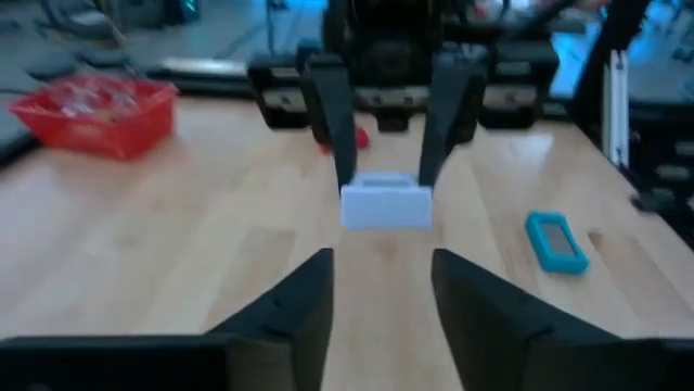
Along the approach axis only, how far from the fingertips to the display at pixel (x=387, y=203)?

The display at pixel (x=387, y=203): 2.7 centimeters.

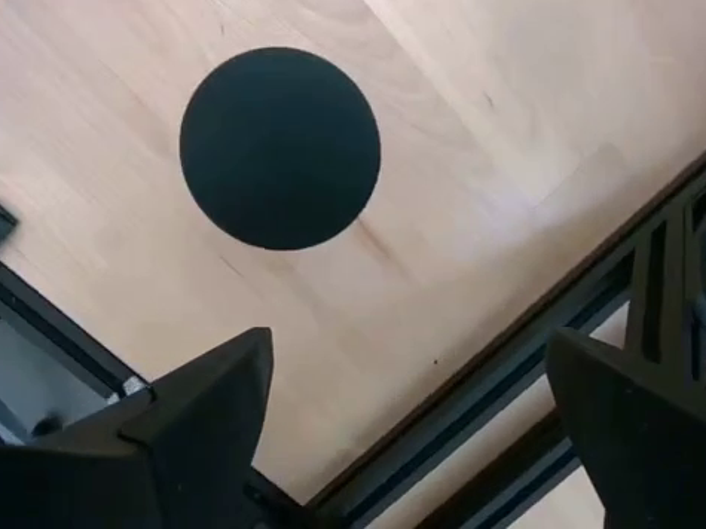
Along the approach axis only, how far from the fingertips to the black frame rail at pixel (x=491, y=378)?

The black frame rail at pixel (x=491, y=378): 10.0 centimeters.

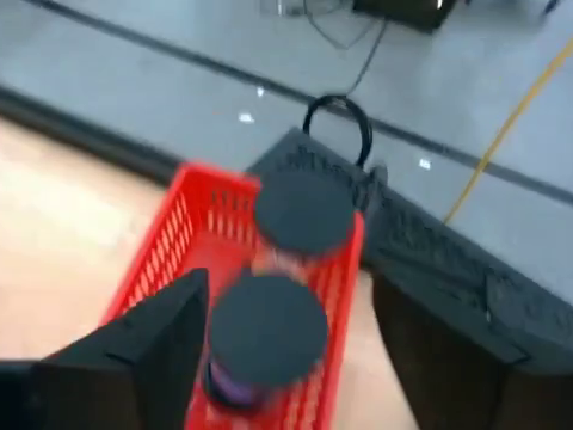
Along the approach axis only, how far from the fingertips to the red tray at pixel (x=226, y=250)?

The red tray at pixel (x=226, y=250): 14.4 centimeters.

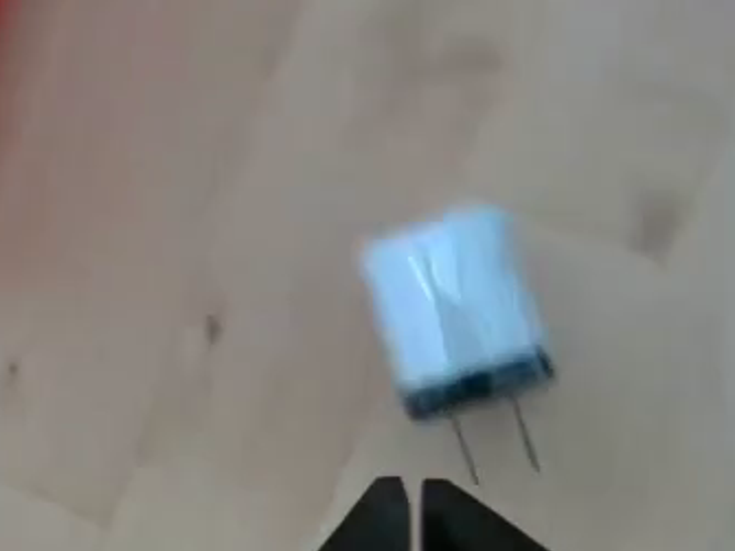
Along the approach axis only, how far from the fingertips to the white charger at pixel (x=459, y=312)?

The white charger at pixel (x=459, y=312): 2.7 centimeters.

